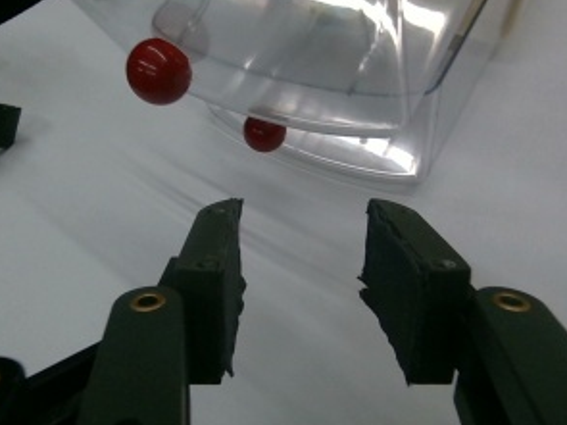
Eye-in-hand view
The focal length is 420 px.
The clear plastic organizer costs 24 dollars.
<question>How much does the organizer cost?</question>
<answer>24 dollars</answer>
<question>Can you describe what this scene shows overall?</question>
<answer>A dark two-fingered gripper reaches over a plain white surface. Ahead of it is a clear plastic object, possibly a set of drawers, with two shiny red balls that look like knobs. Part of a small dark object is visible at the left edge.</answer>
<question>Give me the direct distance from the knob located at (160, 70) to the spot at (225, 141). Roughly is fine. Use a full sentence.</question>
<answer>The 3D distance between the knob located at (160, 70) and the spot at (225, 141) comes to 105 mm.</answer>
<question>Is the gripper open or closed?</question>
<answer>It is open</answer>
<question>Estimate the real-world distance between the spot at (539, 116) and the spot at (81, 362). Roughly is fine. Use a full sentence.</question>
<answer>The spot at (539, 116) and the spot at (81, 362) sit about 207 mm from each other.</answer>
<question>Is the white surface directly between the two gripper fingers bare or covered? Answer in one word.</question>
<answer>Bare</answer>
<question>At what distance from the camera does the spot at (221, 327) appear? Roughly is fine. Use a full sentence.</question>
<answer>The spot at (221, 327) has a depth from the camera of 73 mm.</answer>
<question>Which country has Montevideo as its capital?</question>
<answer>Montevideo is the capital of Uruguay.</answer>
